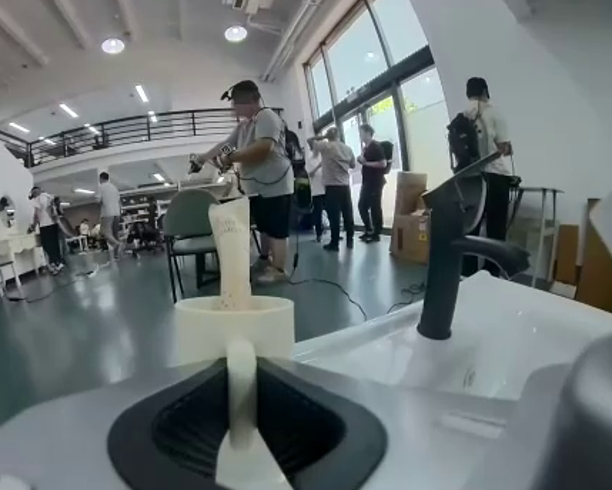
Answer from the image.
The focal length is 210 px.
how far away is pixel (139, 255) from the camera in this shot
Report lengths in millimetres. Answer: 3380 millimetres
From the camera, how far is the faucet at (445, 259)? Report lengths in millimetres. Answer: 241 millimetres
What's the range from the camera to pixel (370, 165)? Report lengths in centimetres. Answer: 326.0 centimetres
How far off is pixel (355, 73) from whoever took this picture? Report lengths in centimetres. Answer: 389.5 centimetres
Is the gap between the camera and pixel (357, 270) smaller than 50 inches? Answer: no
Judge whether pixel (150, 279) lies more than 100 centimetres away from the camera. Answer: yes
